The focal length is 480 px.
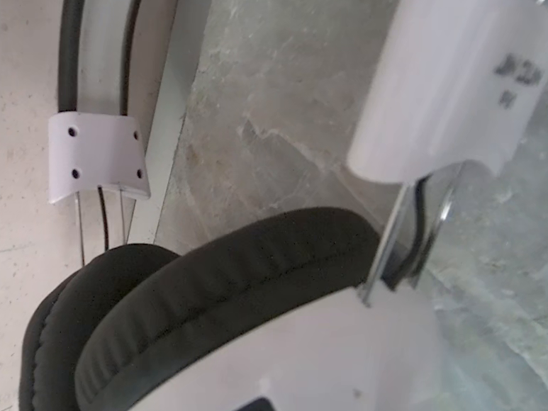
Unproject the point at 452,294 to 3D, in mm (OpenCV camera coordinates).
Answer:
(48, 24, 161)

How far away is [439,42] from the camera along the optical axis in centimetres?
8.7

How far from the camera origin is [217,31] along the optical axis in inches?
7.28

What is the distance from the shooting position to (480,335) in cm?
15.9

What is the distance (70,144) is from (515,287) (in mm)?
140

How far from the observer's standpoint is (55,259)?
0.243m

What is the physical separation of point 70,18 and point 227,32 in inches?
2.33

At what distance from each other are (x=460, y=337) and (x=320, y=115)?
0.074 metres

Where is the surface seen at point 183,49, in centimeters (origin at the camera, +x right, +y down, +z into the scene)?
(-3.9, -6.1, 19.9)

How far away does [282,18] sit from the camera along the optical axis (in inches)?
6.66

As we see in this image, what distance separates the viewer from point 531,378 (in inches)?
6.10

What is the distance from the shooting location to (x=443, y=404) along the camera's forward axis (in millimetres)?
171

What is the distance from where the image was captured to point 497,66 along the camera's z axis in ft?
0.298

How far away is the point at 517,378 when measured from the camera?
0.157 metres

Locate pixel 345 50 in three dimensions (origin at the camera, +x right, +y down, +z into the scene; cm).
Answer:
(2.0, -4.5, 16.0)

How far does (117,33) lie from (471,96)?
0.121m

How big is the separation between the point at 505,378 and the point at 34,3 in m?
0.190

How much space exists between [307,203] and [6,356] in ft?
0.651
